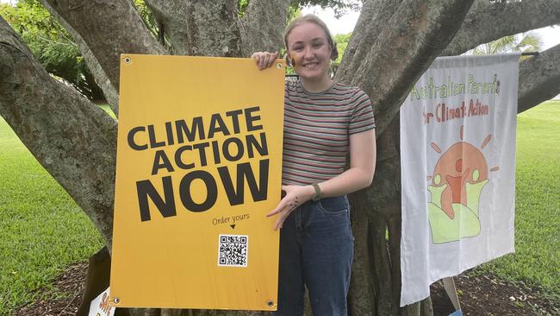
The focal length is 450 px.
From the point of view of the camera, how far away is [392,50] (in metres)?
2.02

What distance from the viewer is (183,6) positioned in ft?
7.22

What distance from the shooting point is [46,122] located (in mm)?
2062

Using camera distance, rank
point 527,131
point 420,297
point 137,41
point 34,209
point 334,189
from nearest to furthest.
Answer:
point 334,189 → point 137,41 → point 420,297 → point 34,209 → point 527,131

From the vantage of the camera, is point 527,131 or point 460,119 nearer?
point 460,119

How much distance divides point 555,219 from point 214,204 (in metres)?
5.26

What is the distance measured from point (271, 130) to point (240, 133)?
0.40ft

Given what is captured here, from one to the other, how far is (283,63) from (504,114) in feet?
6.35

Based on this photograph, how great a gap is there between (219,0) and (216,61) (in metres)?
0.53

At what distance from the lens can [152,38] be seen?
7.80 feet

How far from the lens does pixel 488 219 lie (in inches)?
121

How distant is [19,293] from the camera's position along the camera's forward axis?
3.71 m

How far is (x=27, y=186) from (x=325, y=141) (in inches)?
278

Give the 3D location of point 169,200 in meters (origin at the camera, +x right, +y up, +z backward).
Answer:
(-0.43, -0.17, -1.75)

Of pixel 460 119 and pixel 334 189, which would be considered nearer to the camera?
pixel 334 189

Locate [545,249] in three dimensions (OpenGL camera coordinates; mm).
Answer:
(2716, -938, -4598)

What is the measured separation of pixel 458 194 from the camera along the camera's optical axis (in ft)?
9.53

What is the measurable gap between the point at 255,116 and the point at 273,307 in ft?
2.47

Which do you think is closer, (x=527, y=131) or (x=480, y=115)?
(x=480, y=115)

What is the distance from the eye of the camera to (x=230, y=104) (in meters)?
1.75

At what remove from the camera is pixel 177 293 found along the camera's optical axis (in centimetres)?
179

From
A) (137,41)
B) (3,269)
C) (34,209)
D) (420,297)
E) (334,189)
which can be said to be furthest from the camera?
(34,209)

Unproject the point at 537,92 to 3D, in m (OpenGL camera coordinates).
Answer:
(1.77, 0.45, -3.09)
